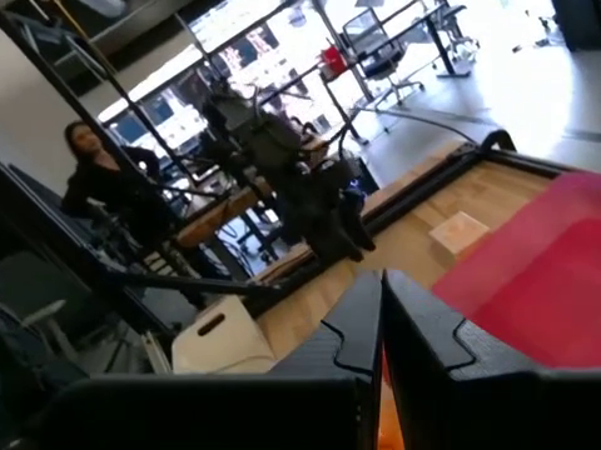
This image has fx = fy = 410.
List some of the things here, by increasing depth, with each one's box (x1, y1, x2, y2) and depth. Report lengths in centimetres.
red container: [322, 46, 347, 78], 420.4 cm
black office chair: [343, 8, 424, 109], 423.8 cm

